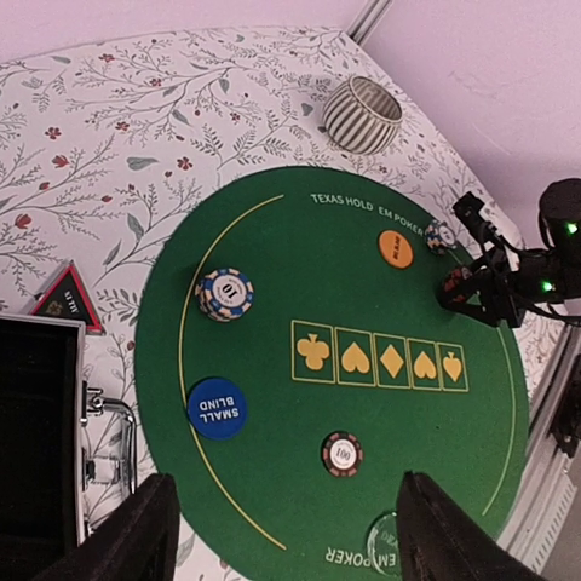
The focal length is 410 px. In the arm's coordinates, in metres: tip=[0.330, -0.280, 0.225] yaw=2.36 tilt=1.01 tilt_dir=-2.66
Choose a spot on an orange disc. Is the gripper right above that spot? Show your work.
Orange disc: at (396, 251)
Spot straight below the gripper: (159, 486)
Error right in the image ≈ 0.236 m
Error up in the image ≈ 0.261 m
Image right, in the arm's axes = (cos(yaw), sin(yaw)) = (cos(2.36), sin(2.36)) = (-0.710, 0.704)
Image up, in the arm's axes = (-sin(yaw), cos(yaw)) = (-0.704, -0.710)
Move = error right × image right + error up × image up = 0.236 × (-0.710, 0.704) + 0.261 × (-0.704, -0.710) = (-0.351, -0.019) m
Target = tip + move = (0.330, -0.280) + (-0.351, -0.019) = (-0.021, -0.299) m
Distance to move = √((-0.351)² + (-0.019)²) = 0.352 m
Lined up (within 0.02 m)? 0.352 ≥ 0.02, so no
